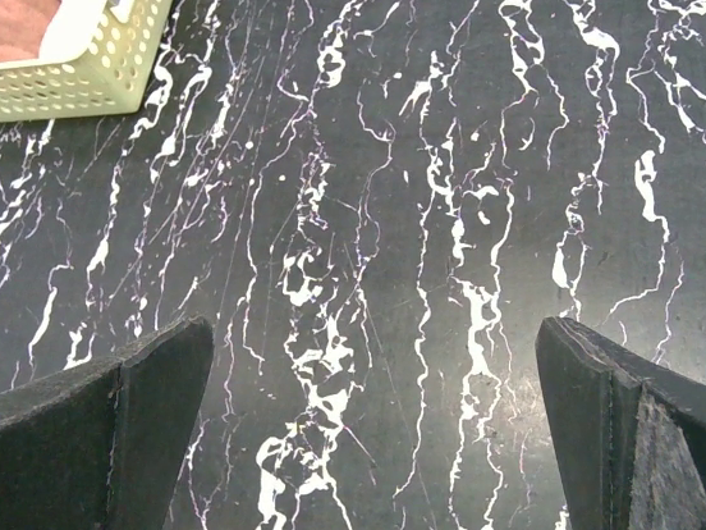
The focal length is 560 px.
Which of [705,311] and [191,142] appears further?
[191,142]

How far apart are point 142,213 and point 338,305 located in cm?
20.1

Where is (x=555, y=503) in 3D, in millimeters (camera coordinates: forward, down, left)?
(309, 137, -117)

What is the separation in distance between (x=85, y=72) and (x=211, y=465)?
34.1cm

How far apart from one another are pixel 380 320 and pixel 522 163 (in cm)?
15.1

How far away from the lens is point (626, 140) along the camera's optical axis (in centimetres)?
37.0

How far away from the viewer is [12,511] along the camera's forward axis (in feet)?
0.247

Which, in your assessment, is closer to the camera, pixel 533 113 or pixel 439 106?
pixel 533 113

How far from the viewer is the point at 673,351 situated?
315 millimetres

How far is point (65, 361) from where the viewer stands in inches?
17.85

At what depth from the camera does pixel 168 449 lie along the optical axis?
0.405 feet

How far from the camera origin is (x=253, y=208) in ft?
1.473

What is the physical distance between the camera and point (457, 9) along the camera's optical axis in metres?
0.457

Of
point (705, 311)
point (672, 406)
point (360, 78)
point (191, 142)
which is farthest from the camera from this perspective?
point (191, 142)

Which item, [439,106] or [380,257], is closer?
[380,257]

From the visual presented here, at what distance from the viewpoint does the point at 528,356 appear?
1.120ft

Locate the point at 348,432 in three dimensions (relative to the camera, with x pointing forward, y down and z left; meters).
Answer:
(0.362, 0.108, 0.002)

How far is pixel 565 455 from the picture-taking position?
12.2 cm

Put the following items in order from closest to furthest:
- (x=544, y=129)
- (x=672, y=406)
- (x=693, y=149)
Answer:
(x=672, y=406) → (x=693, y=149) → (x=544, y=129)

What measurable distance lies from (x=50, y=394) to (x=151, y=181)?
428mm

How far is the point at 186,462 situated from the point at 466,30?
0.392 metres

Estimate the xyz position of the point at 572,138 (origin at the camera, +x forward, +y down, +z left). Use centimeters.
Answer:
(38.3, -9.0, -15.7)

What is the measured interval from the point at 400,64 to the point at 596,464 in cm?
40.8
